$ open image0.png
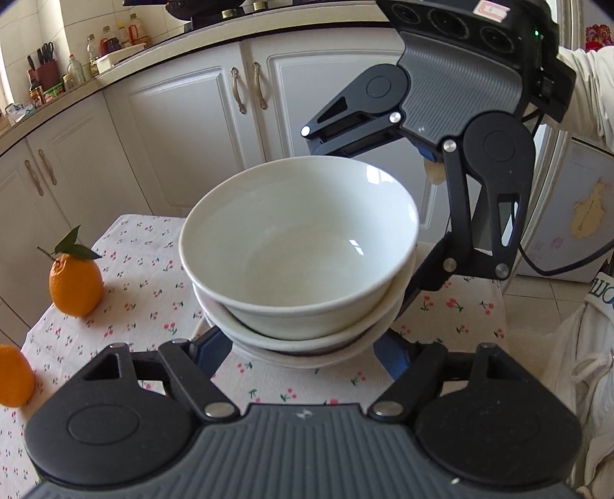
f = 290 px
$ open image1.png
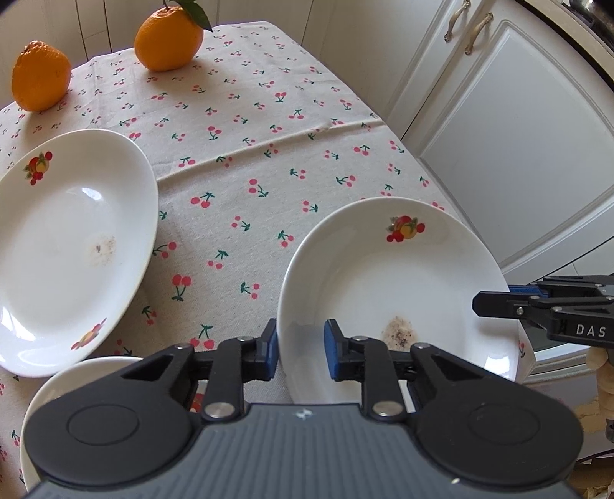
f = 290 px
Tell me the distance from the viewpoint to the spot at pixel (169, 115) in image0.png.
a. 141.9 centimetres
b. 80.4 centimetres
b. 80.4 centimetres

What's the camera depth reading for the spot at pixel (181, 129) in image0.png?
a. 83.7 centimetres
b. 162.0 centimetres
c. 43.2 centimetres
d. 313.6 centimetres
a. 83.7 centimetres

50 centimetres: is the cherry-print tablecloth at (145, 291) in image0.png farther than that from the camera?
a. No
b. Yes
a. No

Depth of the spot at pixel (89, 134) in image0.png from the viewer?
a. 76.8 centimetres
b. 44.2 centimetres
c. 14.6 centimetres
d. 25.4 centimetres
a. 76.8 centimetres

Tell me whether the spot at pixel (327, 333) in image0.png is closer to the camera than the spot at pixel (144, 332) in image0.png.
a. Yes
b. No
a. Yes

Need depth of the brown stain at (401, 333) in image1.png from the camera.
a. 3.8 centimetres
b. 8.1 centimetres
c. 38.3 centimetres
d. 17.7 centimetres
d. 17.7 centimetres

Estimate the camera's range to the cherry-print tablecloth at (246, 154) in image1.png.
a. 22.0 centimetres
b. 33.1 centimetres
a. 22.0 centimetres

